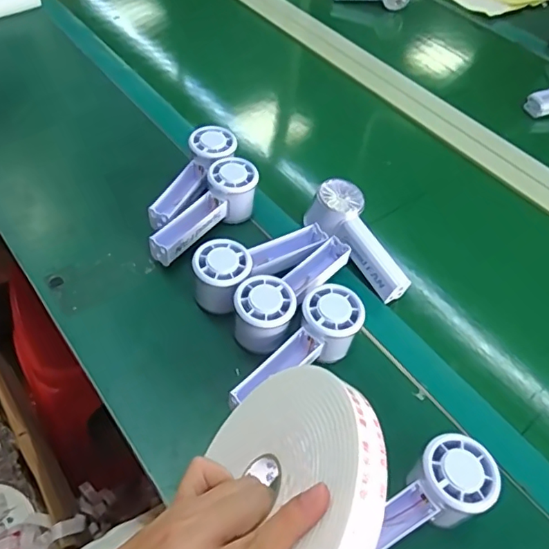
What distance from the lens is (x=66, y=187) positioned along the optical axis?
672mm

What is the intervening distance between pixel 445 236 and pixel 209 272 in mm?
1199

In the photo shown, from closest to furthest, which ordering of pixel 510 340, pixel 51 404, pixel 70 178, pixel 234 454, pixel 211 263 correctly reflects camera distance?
pixel 234 454 → pixel 211 263 → pixel 70 178 → pixel 51 404 → pixel 510 340

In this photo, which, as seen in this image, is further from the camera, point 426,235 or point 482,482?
point 426,235

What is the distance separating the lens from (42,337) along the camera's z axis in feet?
2.673

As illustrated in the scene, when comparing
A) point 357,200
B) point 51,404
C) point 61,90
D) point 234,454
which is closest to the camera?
point 234,454

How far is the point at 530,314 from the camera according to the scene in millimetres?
1403

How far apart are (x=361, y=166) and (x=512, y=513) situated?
1435 mm

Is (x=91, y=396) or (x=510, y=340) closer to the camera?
(x=91, y=396)

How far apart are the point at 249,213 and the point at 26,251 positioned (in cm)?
25.6

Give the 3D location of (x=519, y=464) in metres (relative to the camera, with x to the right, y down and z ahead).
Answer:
(0.223, 0.172, 0.492)

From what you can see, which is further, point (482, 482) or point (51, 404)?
point (51, 404)

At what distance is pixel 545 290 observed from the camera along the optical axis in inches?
53.08

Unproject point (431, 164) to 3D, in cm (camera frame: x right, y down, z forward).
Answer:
(44.9, -31.6, 150.9)

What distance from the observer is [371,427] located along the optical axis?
26.8cm

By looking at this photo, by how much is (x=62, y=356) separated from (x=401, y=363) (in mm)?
528

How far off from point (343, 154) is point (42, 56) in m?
1.150

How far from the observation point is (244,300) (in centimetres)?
49.3

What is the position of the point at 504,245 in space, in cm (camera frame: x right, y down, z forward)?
(60.9, -7.8, 140.9)

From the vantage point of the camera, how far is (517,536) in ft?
1.451

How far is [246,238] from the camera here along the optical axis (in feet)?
2.136

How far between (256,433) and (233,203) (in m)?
0.332

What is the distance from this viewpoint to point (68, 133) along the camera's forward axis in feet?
2.452
